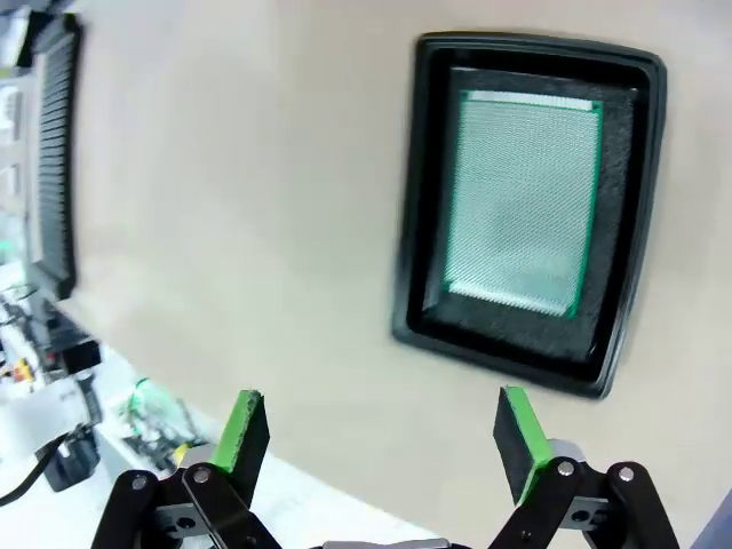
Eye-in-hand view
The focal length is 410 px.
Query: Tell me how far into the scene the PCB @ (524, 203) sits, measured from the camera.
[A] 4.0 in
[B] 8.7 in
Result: B
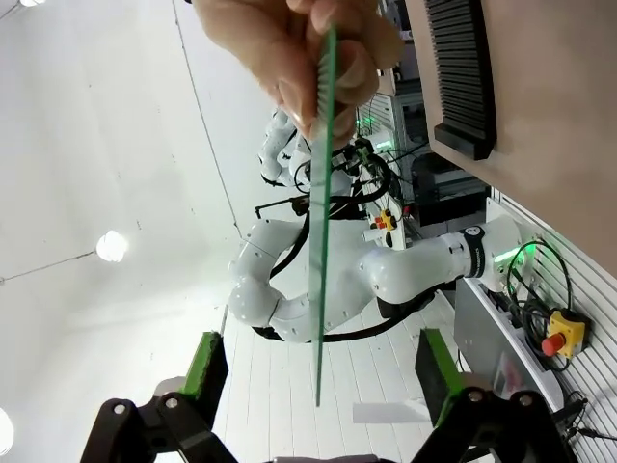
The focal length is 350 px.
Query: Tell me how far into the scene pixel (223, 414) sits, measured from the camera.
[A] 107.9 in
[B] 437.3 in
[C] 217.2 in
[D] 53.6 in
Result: A
